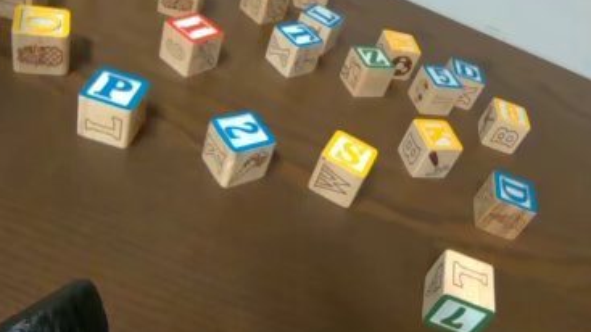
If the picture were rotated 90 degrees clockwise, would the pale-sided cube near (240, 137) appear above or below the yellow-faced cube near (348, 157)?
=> Above
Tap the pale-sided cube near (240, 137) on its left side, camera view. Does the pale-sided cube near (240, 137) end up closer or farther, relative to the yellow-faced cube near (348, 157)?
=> Closer
